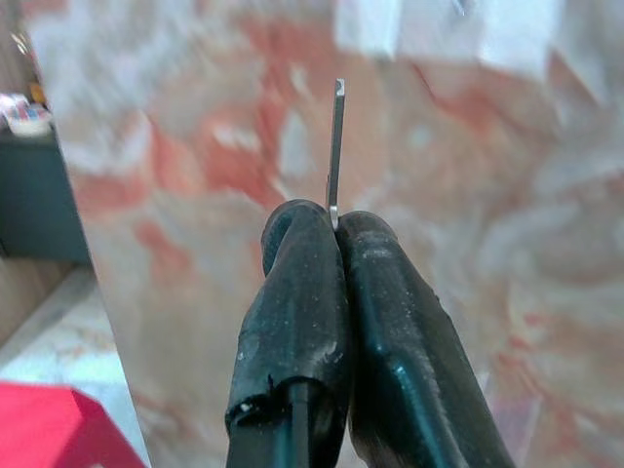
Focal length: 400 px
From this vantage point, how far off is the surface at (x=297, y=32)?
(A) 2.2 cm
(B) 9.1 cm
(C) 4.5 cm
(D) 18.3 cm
D
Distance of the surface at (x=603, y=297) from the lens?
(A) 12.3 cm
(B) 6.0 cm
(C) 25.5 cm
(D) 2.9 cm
C
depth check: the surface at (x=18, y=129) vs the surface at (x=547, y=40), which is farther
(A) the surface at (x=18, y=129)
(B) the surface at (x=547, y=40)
A
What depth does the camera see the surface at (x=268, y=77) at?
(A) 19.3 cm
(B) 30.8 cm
A
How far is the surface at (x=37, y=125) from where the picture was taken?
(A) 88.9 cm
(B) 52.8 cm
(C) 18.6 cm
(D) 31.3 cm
A
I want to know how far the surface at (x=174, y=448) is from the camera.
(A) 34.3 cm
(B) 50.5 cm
A
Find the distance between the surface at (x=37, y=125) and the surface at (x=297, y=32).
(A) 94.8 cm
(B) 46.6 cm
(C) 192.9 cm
A
